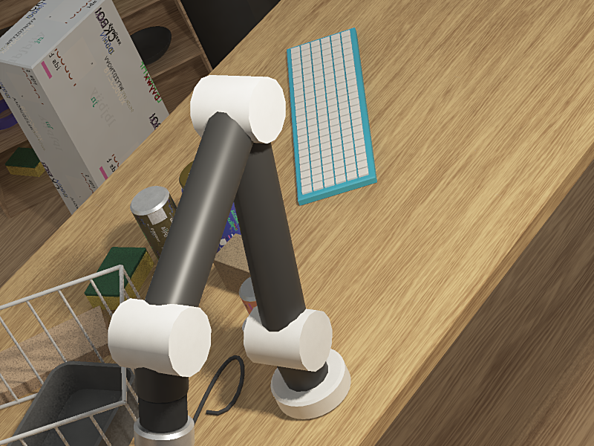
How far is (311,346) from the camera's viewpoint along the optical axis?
2123 millimetres

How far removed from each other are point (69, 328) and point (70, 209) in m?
1.50

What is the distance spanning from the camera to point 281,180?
102.58 inches

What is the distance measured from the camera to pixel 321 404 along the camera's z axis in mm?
2167

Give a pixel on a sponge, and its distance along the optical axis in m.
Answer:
(109, 282), 2.499 m

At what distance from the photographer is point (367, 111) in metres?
2.66

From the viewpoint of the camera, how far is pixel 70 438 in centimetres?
231.8

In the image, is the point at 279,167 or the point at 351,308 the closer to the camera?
the point at 351,308

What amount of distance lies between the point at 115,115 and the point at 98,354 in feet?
4.78

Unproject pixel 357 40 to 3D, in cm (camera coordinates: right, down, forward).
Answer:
(10.7, -32.3, 281.9)

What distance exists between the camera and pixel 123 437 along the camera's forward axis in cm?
225.9

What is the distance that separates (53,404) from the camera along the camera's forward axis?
2.35 metres

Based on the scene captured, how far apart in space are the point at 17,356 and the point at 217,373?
356 millimetres

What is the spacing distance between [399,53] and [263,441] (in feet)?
2.79

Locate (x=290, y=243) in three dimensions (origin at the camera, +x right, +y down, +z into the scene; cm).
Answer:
(-0.8, 2.7, 208.9)

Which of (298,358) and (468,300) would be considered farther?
(468,300)

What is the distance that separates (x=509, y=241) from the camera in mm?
2313

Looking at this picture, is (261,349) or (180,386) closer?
(180,386)
